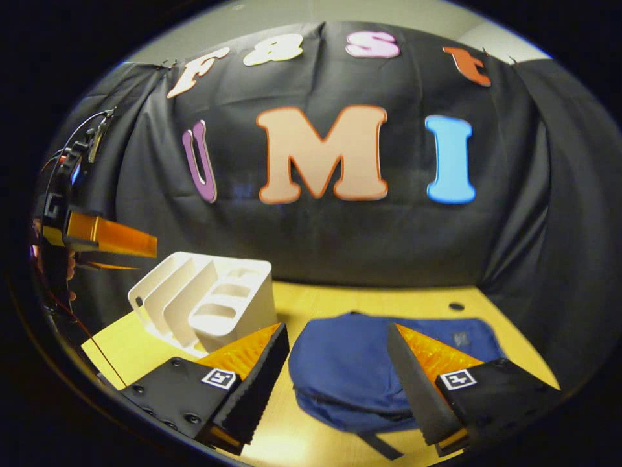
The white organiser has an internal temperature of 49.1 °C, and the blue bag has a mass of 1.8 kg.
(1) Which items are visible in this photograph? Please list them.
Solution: Backpack, white organiser, table, black curtain, coloured letters, gripper jaws, another robotic device
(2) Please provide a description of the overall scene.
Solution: A gripper with black and orange jaws is positioned over a light wooden table that holds a dark blue bag and a white compartmented organiser. Behind the table hangs a black curtain decorated with large, colourful letters. Part of another device with an orange tip is visible on the left.
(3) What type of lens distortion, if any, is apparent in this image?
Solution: The image shows strong fisheye distortion, with a curved view and dark corners.
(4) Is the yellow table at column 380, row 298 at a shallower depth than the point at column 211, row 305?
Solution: Nope.
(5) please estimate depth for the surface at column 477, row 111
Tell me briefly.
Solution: Roughly 40.7 cm from the viewpoint.
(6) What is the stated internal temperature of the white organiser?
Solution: 49.1 °C
